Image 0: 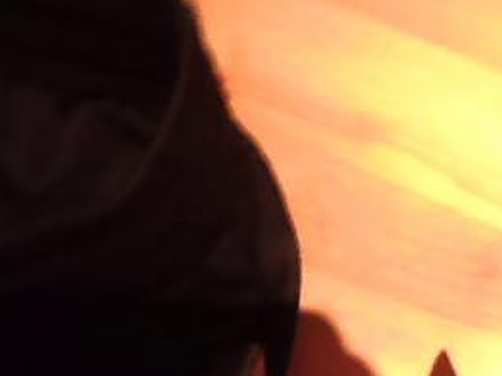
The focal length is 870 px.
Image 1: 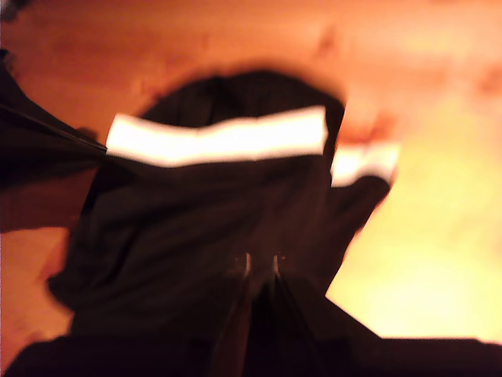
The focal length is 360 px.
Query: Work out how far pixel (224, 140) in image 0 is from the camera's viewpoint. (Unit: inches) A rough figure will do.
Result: 9 inches
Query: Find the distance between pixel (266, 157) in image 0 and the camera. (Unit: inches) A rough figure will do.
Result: 10 inches
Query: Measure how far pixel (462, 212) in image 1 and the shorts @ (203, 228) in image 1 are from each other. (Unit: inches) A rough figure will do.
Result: 8 inches
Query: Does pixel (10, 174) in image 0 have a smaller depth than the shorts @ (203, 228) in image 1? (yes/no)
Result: yes
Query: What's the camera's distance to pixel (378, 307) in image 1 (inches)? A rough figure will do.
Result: 11 inches
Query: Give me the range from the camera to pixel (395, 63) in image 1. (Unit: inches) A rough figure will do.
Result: 15 inches
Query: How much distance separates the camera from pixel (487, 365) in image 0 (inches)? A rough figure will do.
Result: 9 inches
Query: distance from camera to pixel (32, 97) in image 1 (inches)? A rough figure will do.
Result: 19 inches
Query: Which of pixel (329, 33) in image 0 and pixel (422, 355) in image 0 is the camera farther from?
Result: pixel (329, 33) in image 0
